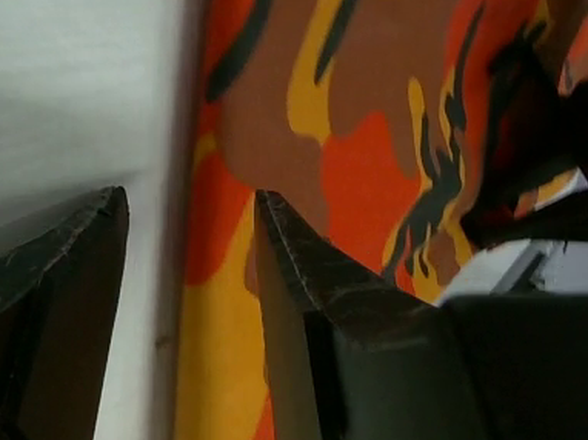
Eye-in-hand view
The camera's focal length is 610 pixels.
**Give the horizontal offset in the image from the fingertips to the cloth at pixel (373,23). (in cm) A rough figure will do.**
Right by 6 centimeters.

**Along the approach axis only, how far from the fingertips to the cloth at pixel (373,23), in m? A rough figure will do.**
0.08 meters.

